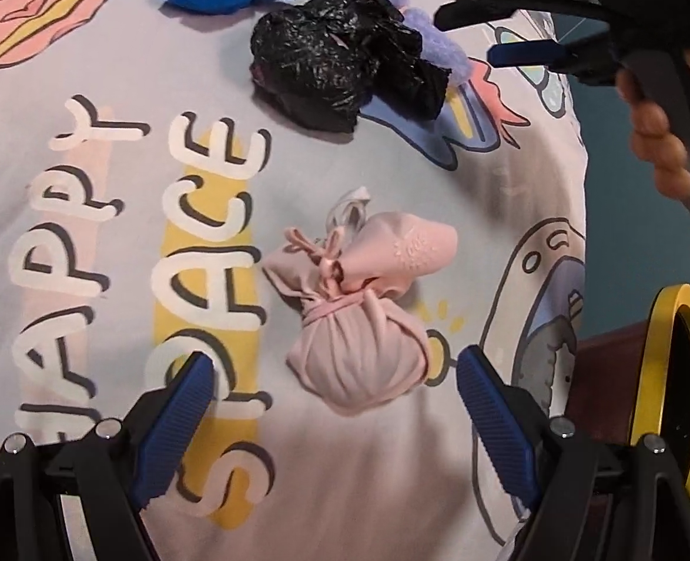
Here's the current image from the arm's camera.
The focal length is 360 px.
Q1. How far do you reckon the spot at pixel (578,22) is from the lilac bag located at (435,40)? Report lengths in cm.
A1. 154.7

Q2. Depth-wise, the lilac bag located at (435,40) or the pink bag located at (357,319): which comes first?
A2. pink bag

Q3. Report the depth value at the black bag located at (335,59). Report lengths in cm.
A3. 15.5

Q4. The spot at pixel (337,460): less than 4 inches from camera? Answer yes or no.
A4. No

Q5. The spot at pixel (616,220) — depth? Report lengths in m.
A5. 0.644

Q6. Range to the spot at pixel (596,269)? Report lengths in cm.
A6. 65.8

